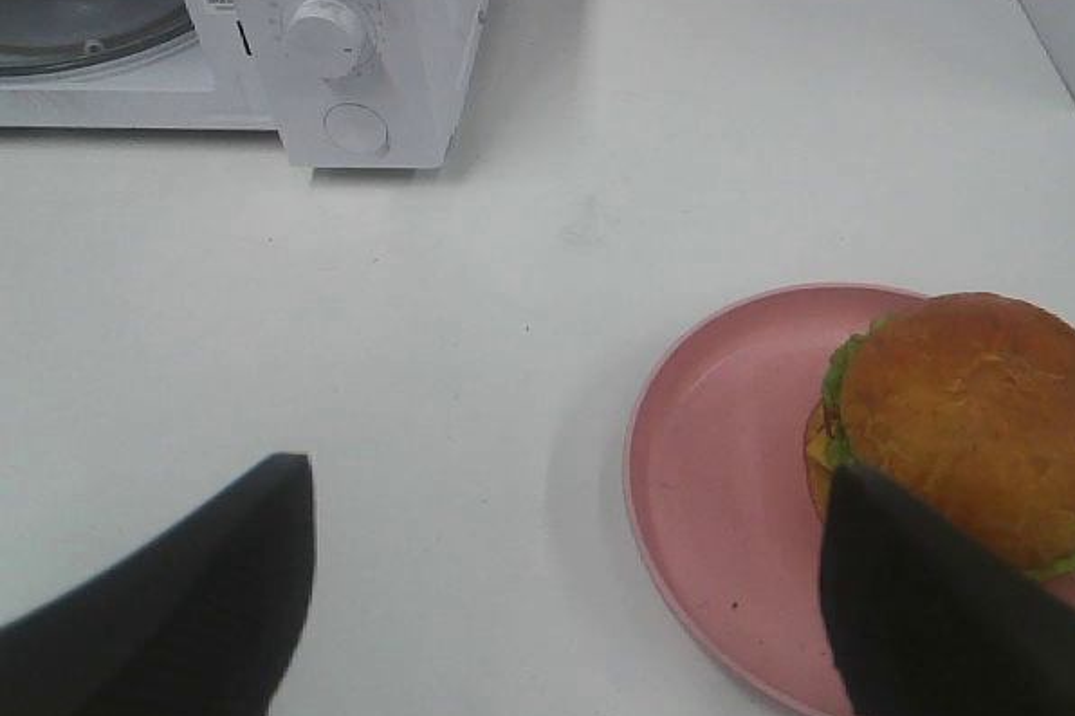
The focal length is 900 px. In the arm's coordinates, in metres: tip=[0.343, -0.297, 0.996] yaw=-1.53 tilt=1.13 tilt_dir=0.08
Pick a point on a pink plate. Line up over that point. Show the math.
Pink plate: pixel (727, 529)
Going straight down, the gripper lands: below the image
Gap right in the image: about 0.051 m
Gap up in the image: about 0.128 m
Image right, in the arm's axes = (cos(yaw), sin(yaw)) = (cos(-1.53), sin(-1.53)) = (0.041, -0.999)
Image up, in the arm's axes = (-sin(yaw), cos(yaw)) = (0.999, 0.041)
Move = gap right * image right + gap up * image up = 0.051 * (0.041, -0.999) + 0.128 * (0.999, 0.041) = (0.130, -0.046) m
Goal = tip + move = (0.343, -0.297) + (0.130, -0.046) = (0.473, -0.343) m
Distance to move = sqrt(0.130^2 + (-0.046)^2) = 0.138 m
Lined up before moving (within 0.02 m)? 0.138 >= 0.02, so no
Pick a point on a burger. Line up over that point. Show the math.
Burger: pixel (976, 397)
Going straight down, the gripper lands: below the image
Gap right in the image: about 0.130 m
Gap up in the image: about 0.126 m
Image right, in the arm's axes = (cos(yaw), sin(yaw)) = (cos(-1.53), sin(-1.53)) = (0.041, -0.999)
Image up, in the arm's axes = (-sin(yaw), cos(yaw)) = (0.999, 0.041)
Move = gap right * image right + gap up * image up = 0.130 * (0.041, -0.999) + 0.126 * (0.999, 0.041) = (0.131, -0.125) m
Goal = tip + move = (0.343, -0.297) + (0.131, -0.125) = (0.474, -0.422) m
Distance to move = sqrt(0.131^2 + (-0.125)^2) = 0.181 m
Lined up before moving (within 0.02 m)? 0.181 >= 0.02, so no
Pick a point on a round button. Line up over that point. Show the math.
Round button: pixel (354, 127)
Going straight down, the gripper lands: below the image
Gap right in the image: about -0.131 m
Gap up in the image: about 0.351 m
Image right, in the arm's axes = (cos(yaw), sin(yaw)) = (cos(-1.53), sin(-1.53)) = (0.041, -0.999)
Image up, in the arm's axes = (-sin(yaw), cos(yaw)) = (0.999, 0.041)
Move = gap right * image right + gap up * image up = -0.131 * (0.041, -0.999) + 0.351 * (0.999, 0.041) = (0.345, 0.145) m
Goal = tip + move = (0.343, -0.297) + (0.345, 0.145) = (0.688, -0.152) m
Distance to move = sqrt(0.345^2 + 0.145^2) = 0.374 m
Lined up before moving (within 0.02 m)? 0.374 >= 0.02, so no
